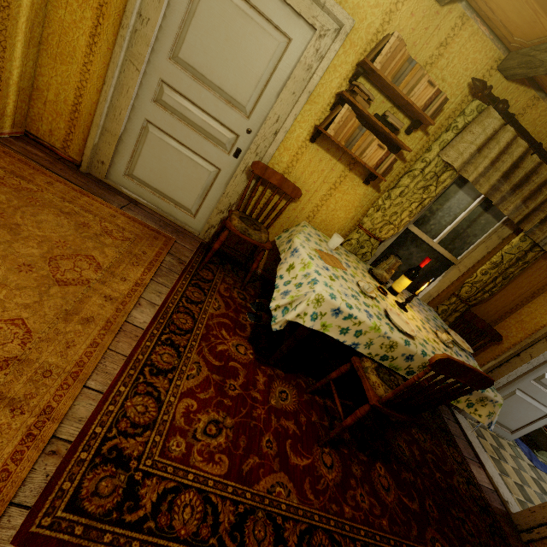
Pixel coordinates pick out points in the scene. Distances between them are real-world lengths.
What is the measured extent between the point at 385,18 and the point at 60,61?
272 cm

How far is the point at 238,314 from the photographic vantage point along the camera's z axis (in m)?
2.50

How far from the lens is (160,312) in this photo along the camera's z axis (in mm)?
1992

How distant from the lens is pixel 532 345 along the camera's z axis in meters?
3.19

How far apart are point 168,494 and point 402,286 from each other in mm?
2379

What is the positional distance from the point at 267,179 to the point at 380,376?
1.95 metres

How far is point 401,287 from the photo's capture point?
2.64 meters

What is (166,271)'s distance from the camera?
93.5 inches

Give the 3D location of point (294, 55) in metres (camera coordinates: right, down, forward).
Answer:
(0.18, -1.84, 2.32)

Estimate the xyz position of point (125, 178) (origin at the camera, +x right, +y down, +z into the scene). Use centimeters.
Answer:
(-155, -100, 286)

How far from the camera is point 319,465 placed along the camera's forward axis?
1818 mm

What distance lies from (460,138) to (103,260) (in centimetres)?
310

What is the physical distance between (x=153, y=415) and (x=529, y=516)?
354cm

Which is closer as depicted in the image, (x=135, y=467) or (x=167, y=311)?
(x=135, y=467)

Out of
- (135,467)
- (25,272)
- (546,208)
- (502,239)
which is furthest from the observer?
(502,239)

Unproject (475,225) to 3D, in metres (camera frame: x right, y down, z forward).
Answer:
(2.24, -0.53, 3.03)

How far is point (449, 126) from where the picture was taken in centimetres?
239

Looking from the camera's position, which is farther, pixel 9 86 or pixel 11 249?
pixel 9 86

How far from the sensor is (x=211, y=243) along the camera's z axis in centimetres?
293

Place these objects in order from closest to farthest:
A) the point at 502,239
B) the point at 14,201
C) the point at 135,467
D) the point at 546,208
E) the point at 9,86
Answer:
the point at 135,467 → the point at 14,201 → the point at 9,86 → the point at 546,208 → the point at 502,239

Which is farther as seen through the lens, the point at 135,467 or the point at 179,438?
the point at 179,438

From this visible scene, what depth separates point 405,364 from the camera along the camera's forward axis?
2.04 meters

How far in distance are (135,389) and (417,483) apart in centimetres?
233
